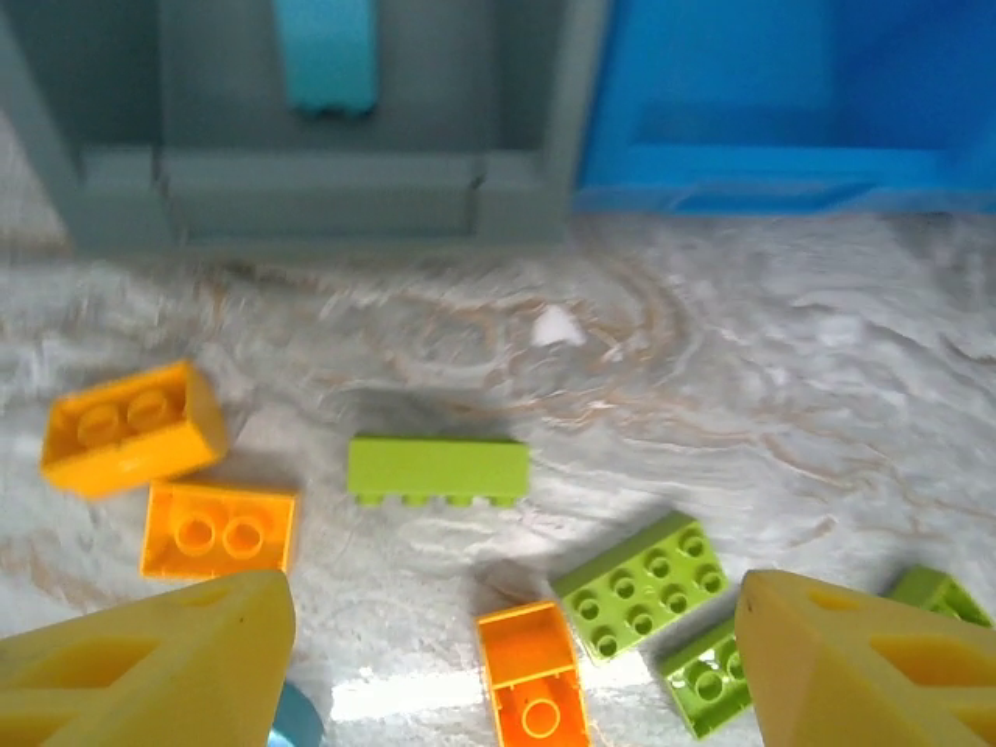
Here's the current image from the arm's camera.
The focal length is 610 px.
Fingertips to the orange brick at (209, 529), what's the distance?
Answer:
About 0.158m.
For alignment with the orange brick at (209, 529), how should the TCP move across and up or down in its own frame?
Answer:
Left by 0.105m, then down by 0.067m.
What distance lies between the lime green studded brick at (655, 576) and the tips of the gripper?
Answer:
About 0.159m.
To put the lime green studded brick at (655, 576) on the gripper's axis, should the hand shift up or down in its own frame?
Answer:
Down.
